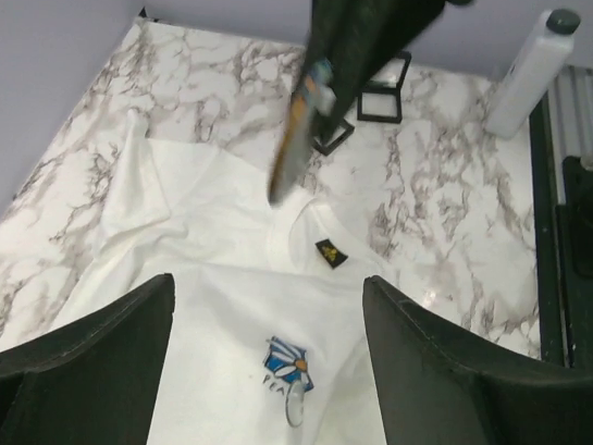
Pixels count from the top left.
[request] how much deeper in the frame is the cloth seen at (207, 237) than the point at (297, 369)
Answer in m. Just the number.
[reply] 0.095
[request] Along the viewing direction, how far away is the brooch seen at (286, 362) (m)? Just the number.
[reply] 0.460
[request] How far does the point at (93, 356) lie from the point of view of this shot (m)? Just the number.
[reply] 0.086
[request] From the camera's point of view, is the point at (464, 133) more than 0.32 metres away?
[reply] Yep
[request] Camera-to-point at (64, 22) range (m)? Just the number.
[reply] 0.618
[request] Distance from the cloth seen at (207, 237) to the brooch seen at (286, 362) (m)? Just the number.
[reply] 0.191
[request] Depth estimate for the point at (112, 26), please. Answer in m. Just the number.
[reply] 0.730
